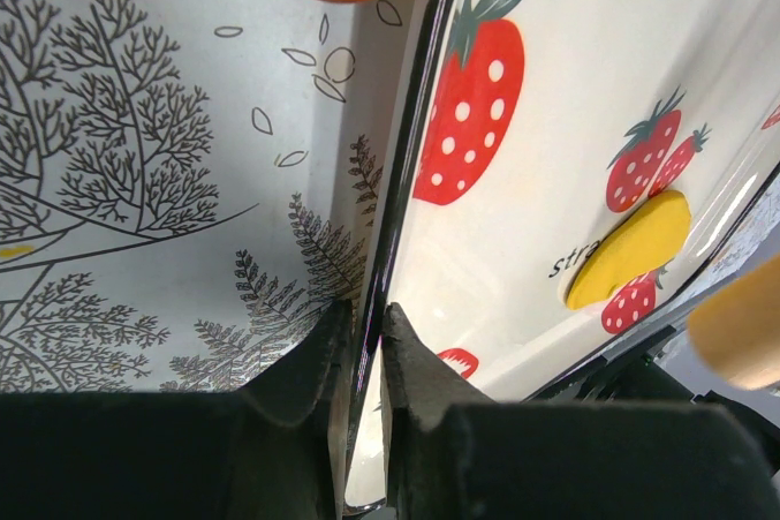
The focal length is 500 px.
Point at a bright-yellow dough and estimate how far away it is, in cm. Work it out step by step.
Location: (643, 242)
Endpoints: (573, 308), (687, 203)
Span in pixels = √((687 - 573)² + (308 - 203)²) = 155 px
Physical span ≈ 8.7 cm
Distance from the camera = focal length · physical span / span in pixels = 500 · 8.7 / 155 = 28.1 cm
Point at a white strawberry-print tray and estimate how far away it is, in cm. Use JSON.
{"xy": [637, 81], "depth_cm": 17.1}
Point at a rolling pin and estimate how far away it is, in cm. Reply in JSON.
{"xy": [772, 324], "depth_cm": 18.5}
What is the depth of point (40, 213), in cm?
8.1
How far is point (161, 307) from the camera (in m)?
0.11
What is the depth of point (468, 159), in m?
0.14
